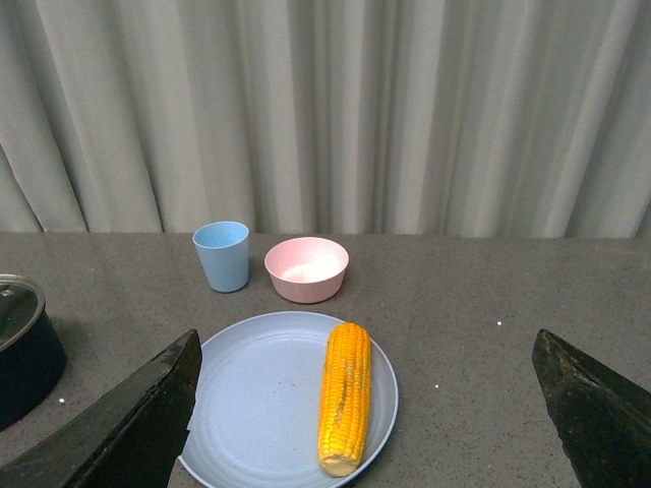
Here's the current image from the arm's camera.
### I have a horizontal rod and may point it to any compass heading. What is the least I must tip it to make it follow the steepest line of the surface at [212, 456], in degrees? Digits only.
18

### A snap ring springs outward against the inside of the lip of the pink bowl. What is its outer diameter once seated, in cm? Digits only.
11.8

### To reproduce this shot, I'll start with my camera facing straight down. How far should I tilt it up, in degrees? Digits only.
61

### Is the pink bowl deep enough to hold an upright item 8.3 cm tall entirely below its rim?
nope

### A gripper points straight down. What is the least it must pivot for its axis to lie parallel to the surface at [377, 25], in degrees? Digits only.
5

